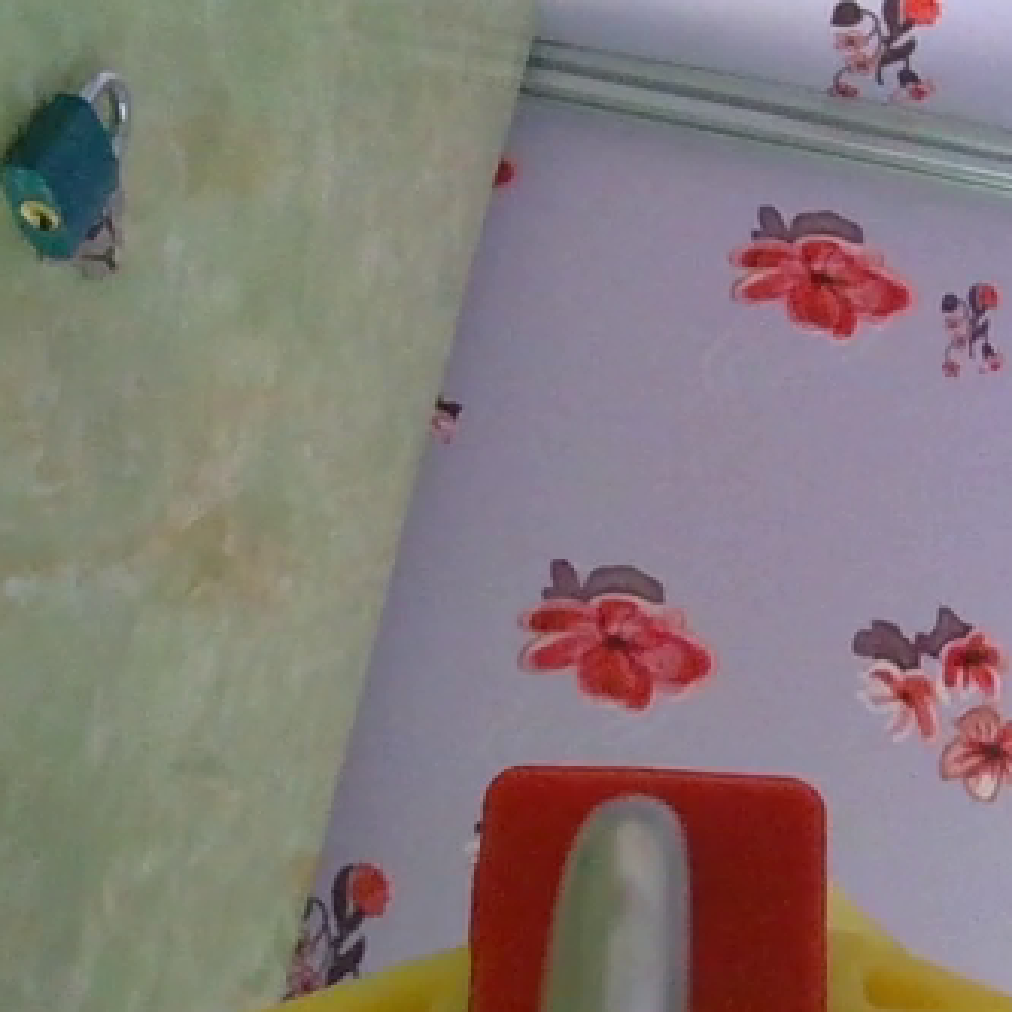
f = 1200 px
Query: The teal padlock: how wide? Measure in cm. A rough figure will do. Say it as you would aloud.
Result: two centimetres
